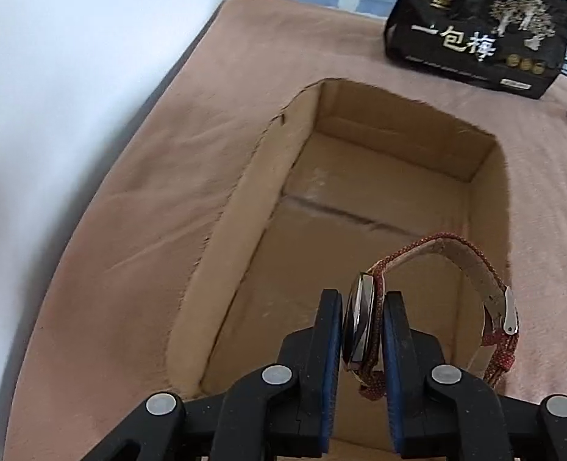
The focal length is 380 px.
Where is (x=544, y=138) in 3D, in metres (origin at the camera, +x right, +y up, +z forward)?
(0.309, 0.109, 0.363)

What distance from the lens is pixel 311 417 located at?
0.239ft

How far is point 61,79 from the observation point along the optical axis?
0.239 meters

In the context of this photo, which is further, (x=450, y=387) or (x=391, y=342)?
(x=391, y=342)

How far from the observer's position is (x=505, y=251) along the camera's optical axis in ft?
0.695

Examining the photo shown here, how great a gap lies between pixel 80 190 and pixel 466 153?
0.342m

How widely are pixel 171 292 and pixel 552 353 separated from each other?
0.291 metres

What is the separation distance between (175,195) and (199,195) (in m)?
0.021

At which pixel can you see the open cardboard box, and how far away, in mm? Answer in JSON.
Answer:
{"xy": [260, 193], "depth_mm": 262}

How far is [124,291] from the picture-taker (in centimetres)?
25.3

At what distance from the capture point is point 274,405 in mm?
76

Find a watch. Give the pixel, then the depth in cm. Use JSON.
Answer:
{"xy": [360, 325], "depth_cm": 10.8}

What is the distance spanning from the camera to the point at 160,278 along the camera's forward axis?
0.851 feet

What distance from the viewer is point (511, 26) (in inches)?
13.42

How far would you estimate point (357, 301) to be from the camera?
11.2cm

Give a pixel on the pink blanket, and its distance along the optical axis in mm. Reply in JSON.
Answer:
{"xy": [540, 187], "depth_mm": 319}

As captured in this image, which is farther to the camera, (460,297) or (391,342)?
(460,297)

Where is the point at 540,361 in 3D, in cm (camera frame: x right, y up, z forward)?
(19.0, -10.6, 22.6)

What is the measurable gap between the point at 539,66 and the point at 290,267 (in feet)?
1.321

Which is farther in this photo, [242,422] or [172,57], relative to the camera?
[172,57]
